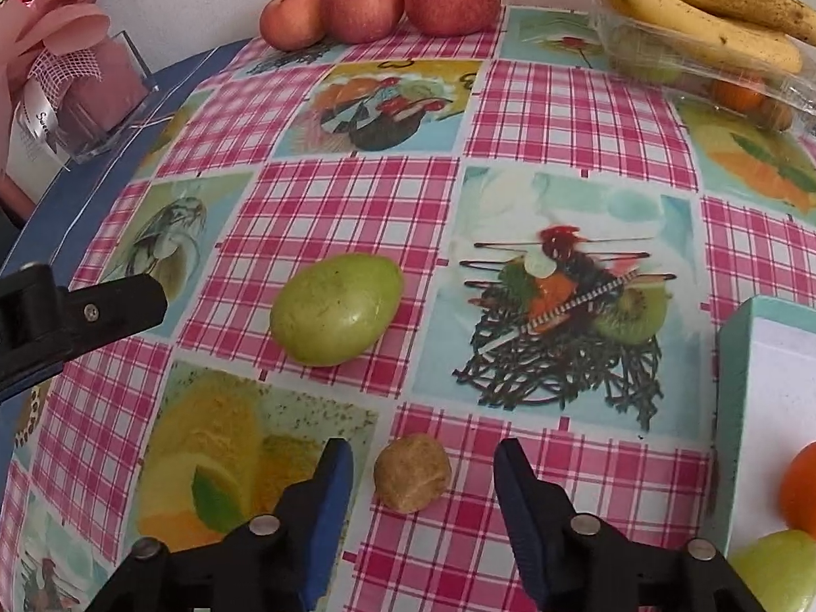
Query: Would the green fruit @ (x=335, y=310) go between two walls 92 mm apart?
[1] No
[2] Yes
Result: 2
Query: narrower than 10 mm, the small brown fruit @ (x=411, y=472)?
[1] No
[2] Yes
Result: 1
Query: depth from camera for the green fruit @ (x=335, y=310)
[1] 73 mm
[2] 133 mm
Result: 2
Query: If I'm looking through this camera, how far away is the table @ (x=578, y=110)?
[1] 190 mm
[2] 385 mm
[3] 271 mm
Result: 1
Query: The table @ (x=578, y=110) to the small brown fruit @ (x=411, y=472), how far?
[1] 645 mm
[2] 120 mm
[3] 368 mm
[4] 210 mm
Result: 4
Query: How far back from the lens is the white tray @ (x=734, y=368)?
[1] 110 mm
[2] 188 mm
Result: 1
